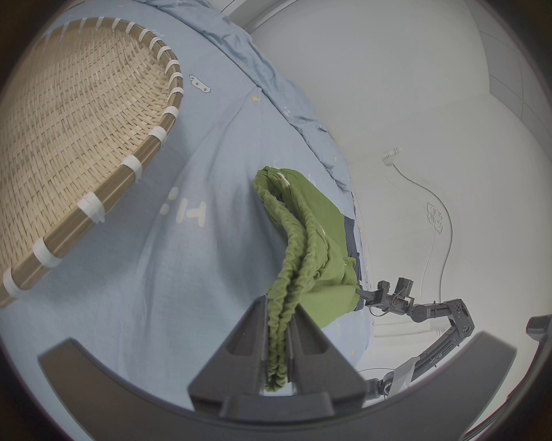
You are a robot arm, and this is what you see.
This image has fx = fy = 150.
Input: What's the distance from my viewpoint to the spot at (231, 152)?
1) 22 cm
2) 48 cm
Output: 1
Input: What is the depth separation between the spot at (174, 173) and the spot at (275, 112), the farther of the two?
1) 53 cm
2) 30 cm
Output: 2
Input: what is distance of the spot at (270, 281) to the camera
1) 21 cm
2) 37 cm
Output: 1
